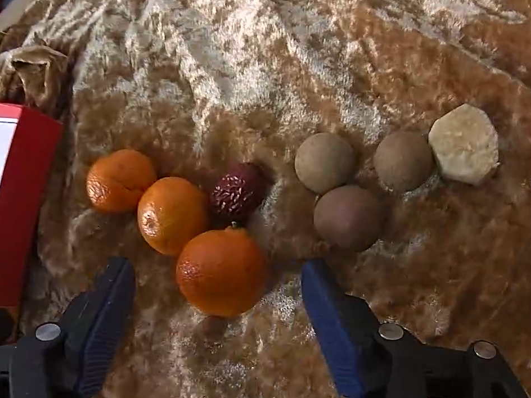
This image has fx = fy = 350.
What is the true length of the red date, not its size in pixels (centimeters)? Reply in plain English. I make the red date about 2.7 centimetres.
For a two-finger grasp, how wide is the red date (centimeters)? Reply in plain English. 1.9 centimetres or so.
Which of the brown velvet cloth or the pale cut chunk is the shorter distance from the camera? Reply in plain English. The pale cut chunk is closest.
